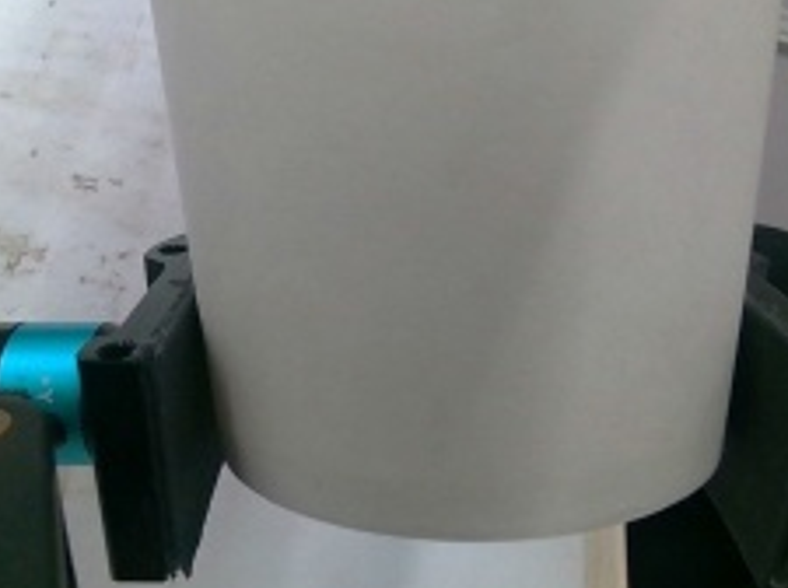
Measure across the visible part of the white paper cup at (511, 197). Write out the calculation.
True size ≈ 5.1 cm
Edge pixels: (183, 197), (754, 197)
Size in pixels = 754 - 183 = 571 px
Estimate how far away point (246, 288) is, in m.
0.07
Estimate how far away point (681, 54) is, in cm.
5.8
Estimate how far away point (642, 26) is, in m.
0.06
